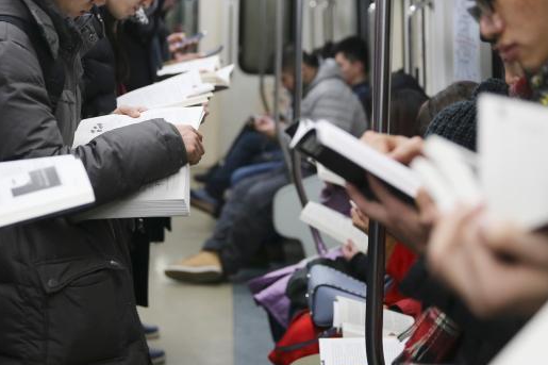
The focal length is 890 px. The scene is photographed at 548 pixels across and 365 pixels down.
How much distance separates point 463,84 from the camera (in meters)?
3.06

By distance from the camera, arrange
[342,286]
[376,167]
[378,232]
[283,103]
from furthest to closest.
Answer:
[283,103] > [342,286] > [378,232] > [376,167]

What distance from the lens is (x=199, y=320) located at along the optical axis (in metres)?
5.35

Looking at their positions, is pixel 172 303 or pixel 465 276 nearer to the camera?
pixel 465 276

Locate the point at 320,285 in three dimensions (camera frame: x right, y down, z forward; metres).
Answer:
(0.17, 0.38, 3.26)

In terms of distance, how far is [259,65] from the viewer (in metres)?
11.3

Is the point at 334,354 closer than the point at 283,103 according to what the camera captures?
Yes

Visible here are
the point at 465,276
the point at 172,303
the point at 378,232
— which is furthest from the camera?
the point at 172,303

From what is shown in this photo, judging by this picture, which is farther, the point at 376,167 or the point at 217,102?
the point at 217,102

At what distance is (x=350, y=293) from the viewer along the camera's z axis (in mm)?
3281

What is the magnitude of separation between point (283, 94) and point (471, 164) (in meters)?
7.78

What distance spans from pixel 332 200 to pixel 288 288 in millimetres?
542

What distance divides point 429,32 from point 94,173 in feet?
11.1

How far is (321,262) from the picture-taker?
363 centimetres

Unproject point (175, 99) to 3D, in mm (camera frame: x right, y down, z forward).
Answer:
(-307, -257, 2738)

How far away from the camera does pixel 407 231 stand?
1.35m

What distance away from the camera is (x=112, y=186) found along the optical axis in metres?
2.01

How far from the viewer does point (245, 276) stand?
6.46m

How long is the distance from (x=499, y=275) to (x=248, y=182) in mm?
5901

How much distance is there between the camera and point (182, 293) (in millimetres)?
5953

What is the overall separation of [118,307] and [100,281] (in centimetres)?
9

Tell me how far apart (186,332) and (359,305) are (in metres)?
2.19

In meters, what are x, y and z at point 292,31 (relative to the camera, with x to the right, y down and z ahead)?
(0.23, -1.90, 11.15)
